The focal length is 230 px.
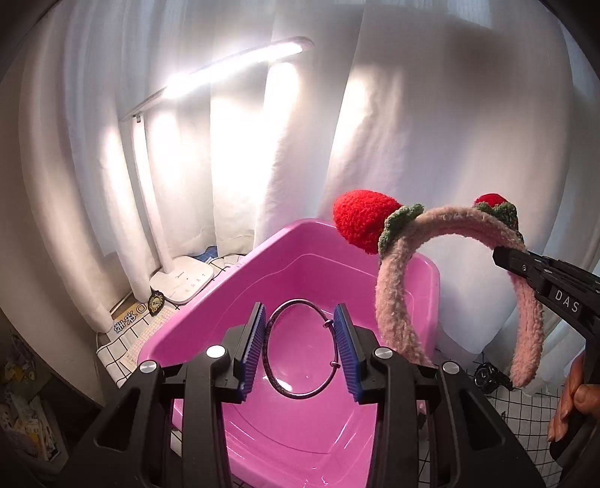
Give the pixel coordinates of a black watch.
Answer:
[487, 375]

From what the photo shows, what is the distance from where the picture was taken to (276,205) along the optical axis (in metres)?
0.34

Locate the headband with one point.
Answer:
(390, 297)

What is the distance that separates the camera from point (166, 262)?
0.46 meters

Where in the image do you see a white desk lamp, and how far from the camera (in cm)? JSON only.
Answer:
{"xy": [183, 278], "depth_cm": 48.1}

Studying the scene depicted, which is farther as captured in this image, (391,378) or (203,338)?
(203,338)

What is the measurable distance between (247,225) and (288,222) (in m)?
0.20

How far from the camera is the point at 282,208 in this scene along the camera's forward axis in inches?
13.63

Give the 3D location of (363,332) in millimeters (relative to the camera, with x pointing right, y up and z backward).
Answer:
(27, -35, -92)

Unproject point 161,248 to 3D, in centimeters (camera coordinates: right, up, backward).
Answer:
(-30.0, 0.4, -43.1)

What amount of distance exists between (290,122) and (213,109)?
0.582 ft

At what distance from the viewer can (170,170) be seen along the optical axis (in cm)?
38.6

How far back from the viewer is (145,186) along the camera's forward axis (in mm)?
345

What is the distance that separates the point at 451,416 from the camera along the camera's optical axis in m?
0.04

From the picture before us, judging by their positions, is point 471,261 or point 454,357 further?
point 454,357

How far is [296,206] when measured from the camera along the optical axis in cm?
36.0

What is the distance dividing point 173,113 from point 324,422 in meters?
0.58

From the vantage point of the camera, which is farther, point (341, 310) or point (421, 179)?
point (421, 179)

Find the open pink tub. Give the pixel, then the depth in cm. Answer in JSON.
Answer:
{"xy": [259, 442], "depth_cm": 24.2}

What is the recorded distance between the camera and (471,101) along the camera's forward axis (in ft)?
0.66

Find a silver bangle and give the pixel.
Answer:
(276, 383)
